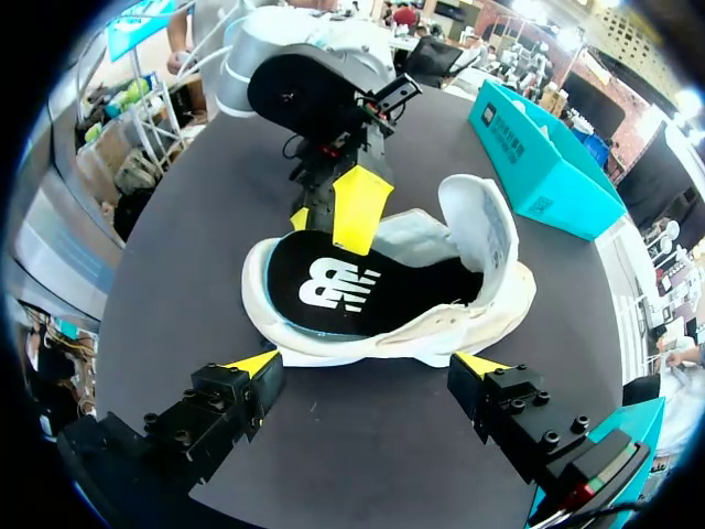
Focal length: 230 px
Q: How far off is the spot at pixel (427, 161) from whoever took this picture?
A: Around 0.361 m.
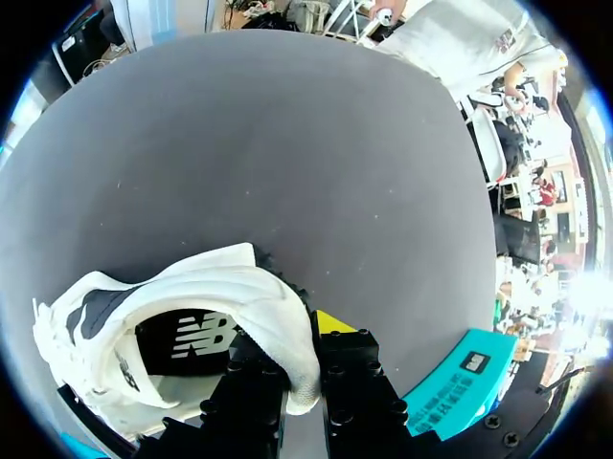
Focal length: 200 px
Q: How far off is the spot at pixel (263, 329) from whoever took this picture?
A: Around 0.079 m.
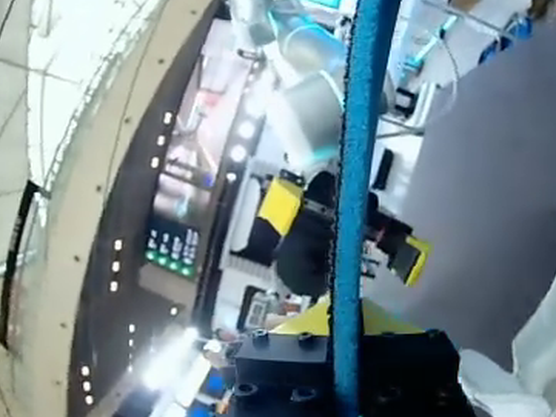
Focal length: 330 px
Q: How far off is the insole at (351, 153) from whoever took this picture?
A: Around 0.063 m.
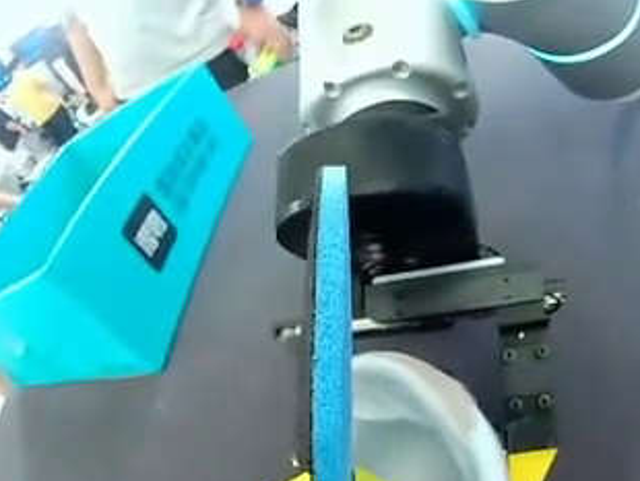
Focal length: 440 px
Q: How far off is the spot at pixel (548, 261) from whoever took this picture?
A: Around 0.265 m.
